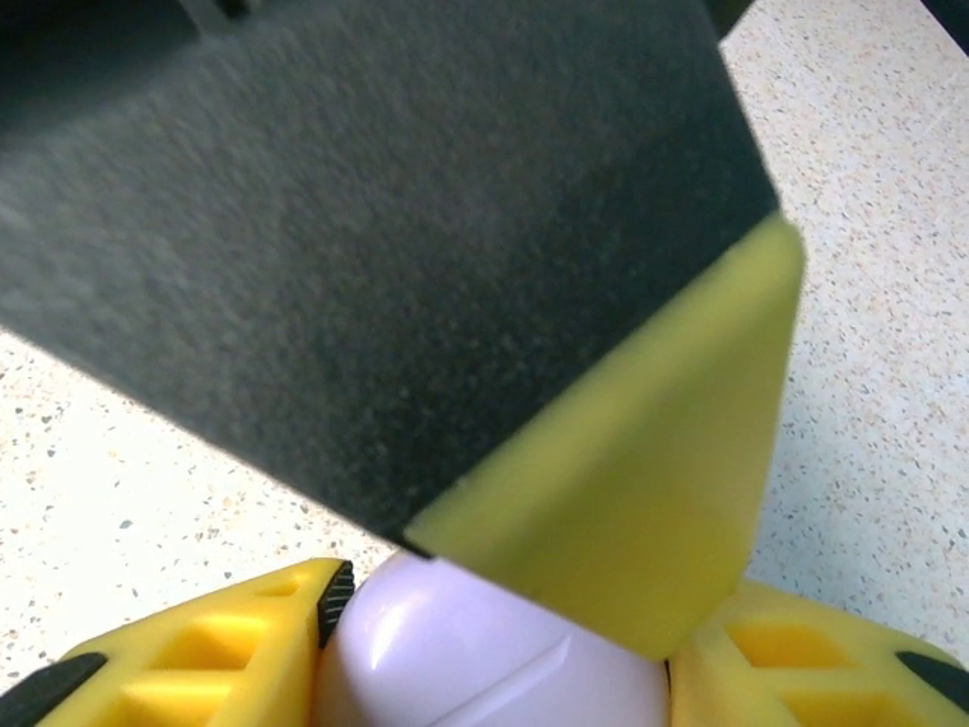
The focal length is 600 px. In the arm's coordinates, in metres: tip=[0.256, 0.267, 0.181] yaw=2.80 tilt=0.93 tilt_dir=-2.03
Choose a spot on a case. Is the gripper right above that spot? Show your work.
Case: pixel (485, 667)
Spot straight below the gripper: (495, 589)
Gap right in the image ≈ -0.005 m
Gap up in the image ≈ -0.011 m
Image right, in the arm's axes = (cos(yaw), sin(yaw)) = (cos(2.80), sin(2.80)) = (-0.942, 0.335)
Image up, in the arm's axes = (-sin(yaw), cos(yaw)) = (-0.335, -0.942)
Move = gap right × image right + gap up × image up = -0.005 × (-0.942, 0.335) + (-0.011) × (-0.335, -0.942) = (0.008, 0.009) m
New position = tip + move = (0.256, 0.267) + (0.008, 0.009) = (0.264, 0.276) m
Distance to move = √(0.008² + 0.009²) = 0.012 m
Lined up (within 0.02 m)? 0.012 < 0.02, so yes
